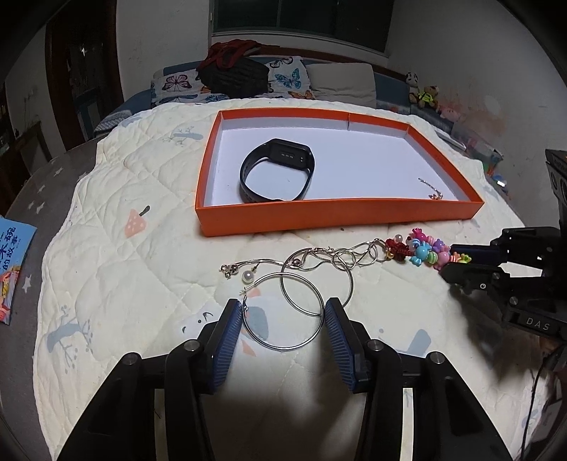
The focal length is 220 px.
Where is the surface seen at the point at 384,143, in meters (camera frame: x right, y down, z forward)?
(0.168, -0.170, 0.307)

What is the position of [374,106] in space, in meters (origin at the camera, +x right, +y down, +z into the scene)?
(0.862, -1.325, 1.645)

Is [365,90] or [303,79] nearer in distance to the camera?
[303,79]

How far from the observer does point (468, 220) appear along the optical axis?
0.716 feet

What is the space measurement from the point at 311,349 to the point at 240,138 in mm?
277

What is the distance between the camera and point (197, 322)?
5.17 inches

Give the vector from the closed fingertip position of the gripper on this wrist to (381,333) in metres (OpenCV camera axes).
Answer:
(0.069, 0.027, 0.003)

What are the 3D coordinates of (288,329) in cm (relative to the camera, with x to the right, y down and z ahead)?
(0.3, 5.5, 13.6)

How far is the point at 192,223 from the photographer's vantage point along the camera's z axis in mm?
183

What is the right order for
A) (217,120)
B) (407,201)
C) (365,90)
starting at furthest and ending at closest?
(365,90) > (217,120) > (407,201)

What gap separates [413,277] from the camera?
165 mm

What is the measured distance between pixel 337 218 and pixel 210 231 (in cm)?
10.6

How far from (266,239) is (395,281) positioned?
0.372 feet

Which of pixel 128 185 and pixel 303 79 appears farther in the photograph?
pixel 303 79

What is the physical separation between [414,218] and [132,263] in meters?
0.269

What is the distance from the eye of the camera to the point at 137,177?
0.214m

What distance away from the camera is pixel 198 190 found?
0.165m

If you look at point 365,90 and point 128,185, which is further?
point 365,90

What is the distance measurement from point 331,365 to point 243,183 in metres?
0.165

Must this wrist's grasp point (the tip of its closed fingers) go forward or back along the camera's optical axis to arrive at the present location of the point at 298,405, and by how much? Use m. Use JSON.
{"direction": "back", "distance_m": 0.026}

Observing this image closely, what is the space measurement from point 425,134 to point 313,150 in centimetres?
40.0

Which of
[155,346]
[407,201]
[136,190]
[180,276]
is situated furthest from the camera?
[136,190]

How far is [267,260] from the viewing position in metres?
0.168

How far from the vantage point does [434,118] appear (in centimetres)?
149.7

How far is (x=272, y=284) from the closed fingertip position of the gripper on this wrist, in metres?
0.027

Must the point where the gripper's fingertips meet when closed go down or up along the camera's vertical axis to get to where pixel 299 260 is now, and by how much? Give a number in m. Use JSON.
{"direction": "up", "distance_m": 0.024}

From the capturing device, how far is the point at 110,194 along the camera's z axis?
0.193m
